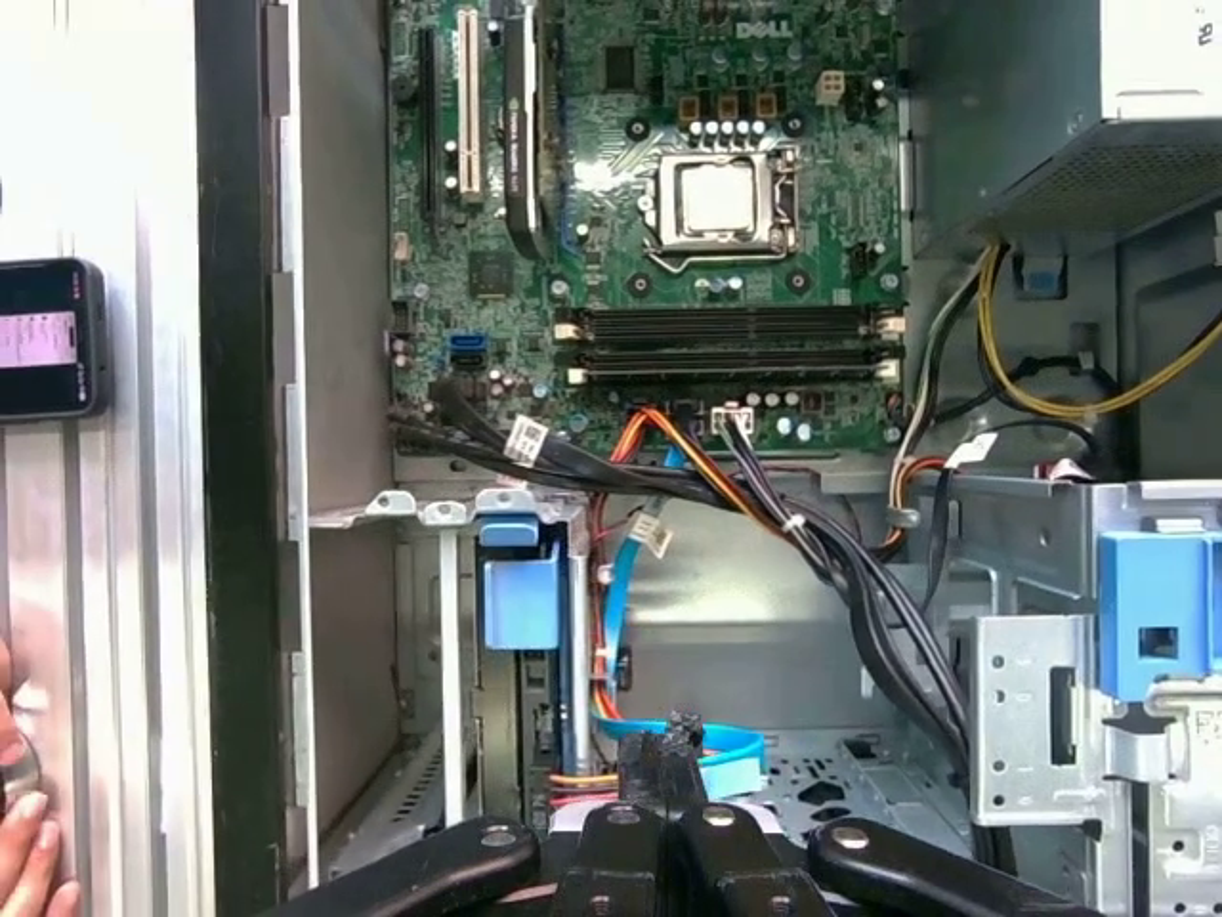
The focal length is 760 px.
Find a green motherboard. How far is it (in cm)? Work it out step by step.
Pixel: (646, 190)
Opposite edges: (392, 227), (898, 227)
Span in the image = 898 - 392 = 506 px
Actual span ≈ 24.2 cm
Distance = focal length × actual span / span in the image = 760 × 24.2 / 506 = 36.3 cm
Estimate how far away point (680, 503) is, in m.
0.38
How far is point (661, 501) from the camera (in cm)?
32.5
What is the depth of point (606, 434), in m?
0.36
